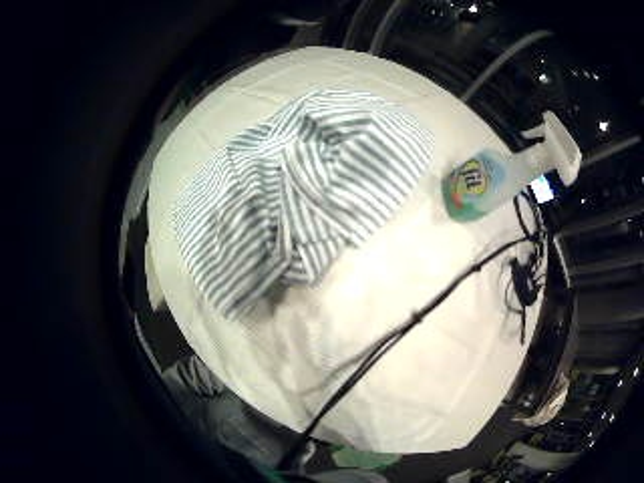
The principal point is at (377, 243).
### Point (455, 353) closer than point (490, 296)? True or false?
true

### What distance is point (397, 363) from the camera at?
roughly 183mm

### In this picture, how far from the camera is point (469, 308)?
roughly 228mm

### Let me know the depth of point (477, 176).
roughly 184mm

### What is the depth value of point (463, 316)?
roughly 222mm

